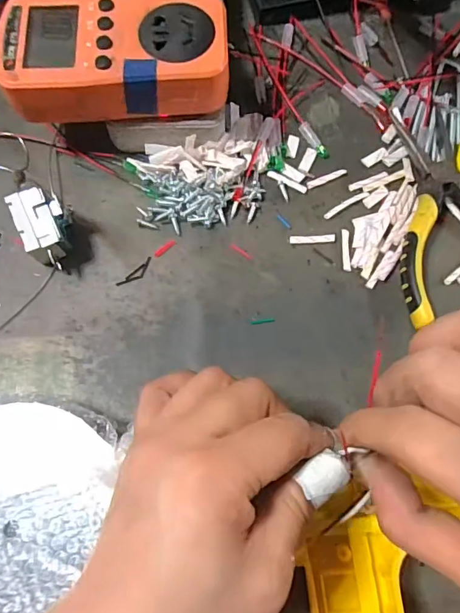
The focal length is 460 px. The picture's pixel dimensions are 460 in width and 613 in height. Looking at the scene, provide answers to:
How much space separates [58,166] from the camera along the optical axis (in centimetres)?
30.0

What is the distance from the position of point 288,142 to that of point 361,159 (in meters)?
0.050

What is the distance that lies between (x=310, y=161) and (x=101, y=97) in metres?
0.138

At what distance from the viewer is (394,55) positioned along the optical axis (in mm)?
338

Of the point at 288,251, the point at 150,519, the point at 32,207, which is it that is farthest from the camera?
the point at 288,251

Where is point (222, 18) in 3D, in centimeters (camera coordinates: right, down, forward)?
(-0.4, -16.2, 25.8)

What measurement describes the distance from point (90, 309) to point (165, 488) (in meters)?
0.150

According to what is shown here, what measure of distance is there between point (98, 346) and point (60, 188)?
11.1 centimetres

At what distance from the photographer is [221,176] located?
0.960 feet

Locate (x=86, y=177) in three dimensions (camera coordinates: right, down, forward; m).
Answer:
(-0.095, -0.085, 0.300)

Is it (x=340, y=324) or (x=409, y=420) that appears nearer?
(x=409, y=420)

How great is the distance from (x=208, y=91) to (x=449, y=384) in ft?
0.661

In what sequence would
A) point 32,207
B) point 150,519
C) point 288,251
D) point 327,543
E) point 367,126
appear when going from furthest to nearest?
point 367,126 > point 288,251 > point 32,207 > point 327,543 > point 150,519

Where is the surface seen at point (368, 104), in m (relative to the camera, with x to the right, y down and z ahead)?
(0.096, -0.140, 0.322)

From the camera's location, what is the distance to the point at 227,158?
29.5 cm

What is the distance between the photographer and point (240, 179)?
297mm

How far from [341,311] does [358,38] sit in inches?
8.07

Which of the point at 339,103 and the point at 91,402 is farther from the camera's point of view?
the point at 339,103

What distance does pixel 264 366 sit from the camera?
0.265 m

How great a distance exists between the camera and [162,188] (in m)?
0.294

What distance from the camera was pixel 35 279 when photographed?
0.279 m

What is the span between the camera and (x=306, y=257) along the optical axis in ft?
0.942

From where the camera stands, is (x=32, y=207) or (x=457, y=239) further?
(x=457, y=239)
